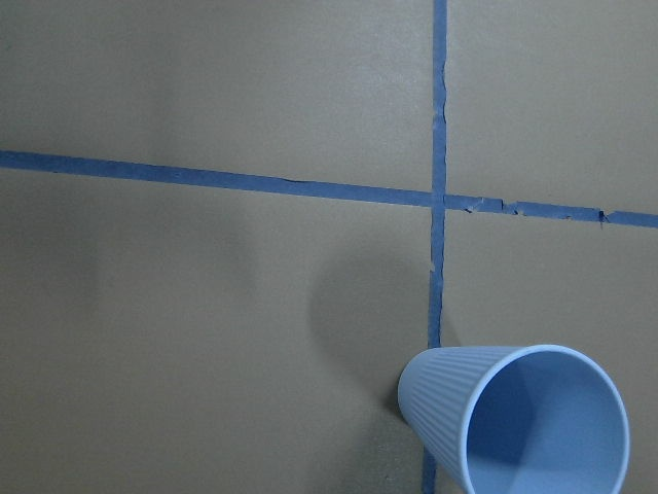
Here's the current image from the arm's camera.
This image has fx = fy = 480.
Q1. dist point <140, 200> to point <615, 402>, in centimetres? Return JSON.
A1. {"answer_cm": 26.8}

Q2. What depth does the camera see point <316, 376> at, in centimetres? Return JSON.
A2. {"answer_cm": 29.4}

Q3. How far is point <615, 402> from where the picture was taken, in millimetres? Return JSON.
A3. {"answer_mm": 216}

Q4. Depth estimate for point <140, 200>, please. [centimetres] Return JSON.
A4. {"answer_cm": 28.1}

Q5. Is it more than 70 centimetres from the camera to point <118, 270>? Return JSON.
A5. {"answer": false}

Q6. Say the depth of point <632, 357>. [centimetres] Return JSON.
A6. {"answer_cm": 34.1}

